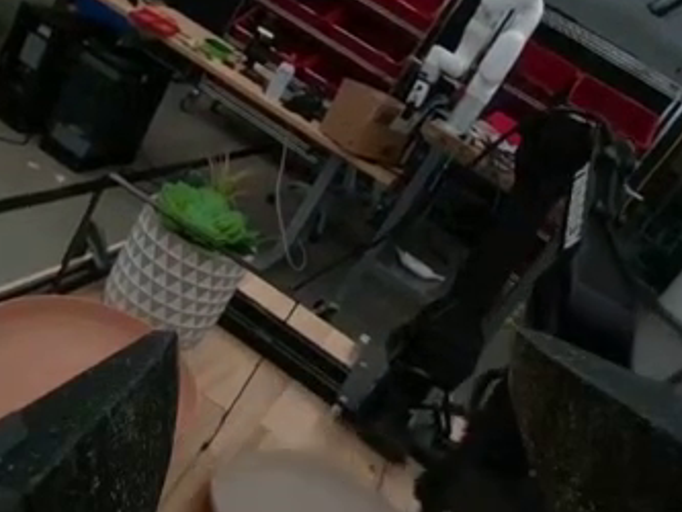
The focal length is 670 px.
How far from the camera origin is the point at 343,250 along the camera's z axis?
3587mm

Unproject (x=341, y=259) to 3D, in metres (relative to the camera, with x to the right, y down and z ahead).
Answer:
(-0.007, 0.015, 3.505)

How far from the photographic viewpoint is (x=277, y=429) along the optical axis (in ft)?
2.29

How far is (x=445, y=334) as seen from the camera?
75.1 centimetres

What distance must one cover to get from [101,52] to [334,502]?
2.74m

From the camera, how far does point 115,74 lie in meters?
2.83

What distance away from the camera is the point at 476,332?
0.75 meters

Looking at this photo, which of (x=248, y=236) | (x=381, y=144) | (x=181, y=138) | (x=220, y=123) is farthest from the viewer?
(x=220, y=123)

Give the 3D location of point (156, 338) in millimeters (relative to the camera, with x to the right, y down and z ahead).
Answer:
(-28, 13, 100)

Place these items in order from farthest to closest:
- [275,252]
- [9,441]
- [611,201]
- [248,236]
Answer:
[275,252] → [248,236] → [611,201] → [9,441]

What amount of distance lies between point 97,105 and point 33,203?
589 millimetres

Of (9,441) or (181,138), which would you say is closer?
(9,441)

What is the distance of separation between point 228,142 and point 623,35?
2.74 m

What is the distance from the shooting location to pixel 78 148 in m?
2.96

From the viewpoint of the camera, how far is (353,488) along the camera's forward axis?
2.203 ft

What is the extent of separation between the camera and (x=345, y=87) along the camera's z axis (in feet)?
9.17

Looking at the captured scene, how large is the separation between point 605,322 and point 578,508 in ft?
1.52

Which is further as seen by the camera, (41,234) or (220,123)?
(220,123)

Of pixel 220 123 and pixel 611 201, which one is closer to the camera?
pixel 611 201

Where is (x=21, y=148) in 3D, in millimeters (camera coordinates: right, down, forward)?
(-1432, -482, 2864)

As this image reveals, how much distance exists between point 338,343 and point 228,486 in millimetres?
377

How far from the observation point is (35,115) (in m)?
2.99

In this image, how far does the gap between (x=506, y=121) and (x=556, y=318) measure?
9.886ft
